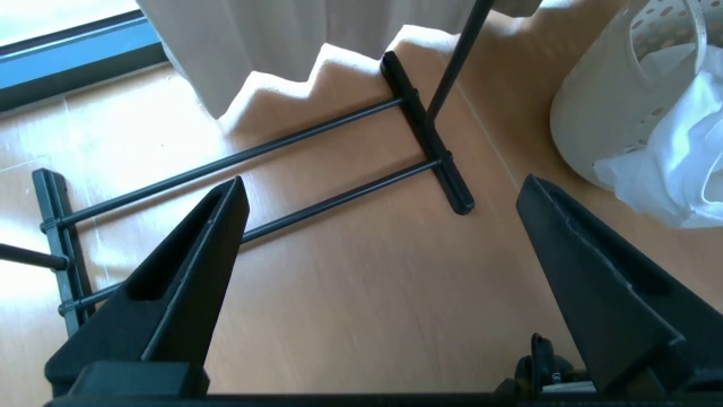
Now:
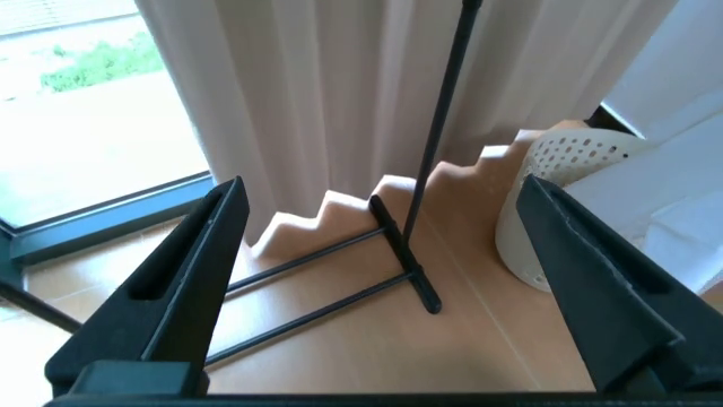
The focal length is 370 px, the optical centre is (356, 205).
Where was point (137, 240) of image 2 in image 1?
[59, 108]
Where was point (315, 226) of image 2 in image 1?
[307, 93]
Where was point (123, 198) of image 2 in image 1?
[23, 45]
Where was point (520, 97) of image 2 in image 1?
out of view
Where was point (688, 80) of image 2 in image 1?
out of view
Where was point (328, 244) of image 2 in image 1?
[324, 119]
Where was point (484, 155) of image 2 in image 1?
[544, 3]
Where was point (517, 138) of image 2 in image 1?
out of view
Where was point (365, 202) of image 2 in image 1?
[376, 63]
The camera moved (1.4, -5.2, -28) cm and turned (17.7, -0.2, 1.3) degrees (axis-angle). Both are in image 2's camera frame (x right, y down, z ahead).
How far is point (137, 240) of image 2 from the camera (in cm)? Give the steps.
In image 1: (59, 108)
Lens distortion: small
With the camera's turn undone = (59, 108) rotated by (-17.7, 0.2, -1.3) degrees = (69, 231)
Disparity in x = 69 - 137 = -68 px
Pixels from centre = 69 - 356 = -287 px
Depth = (focal length * move right - pixels from centre * move ahead) / disparity = (370 * 1.4 - (-287) * (-28)) / (-68) = (518 - 8036) / (-68) = -7518 / (-68) = 110.6 cm
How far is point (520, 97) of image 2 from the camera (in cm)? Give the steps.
In image 1: out of view, so can't triangulate
Estimated depth ≈ 114.2 cm
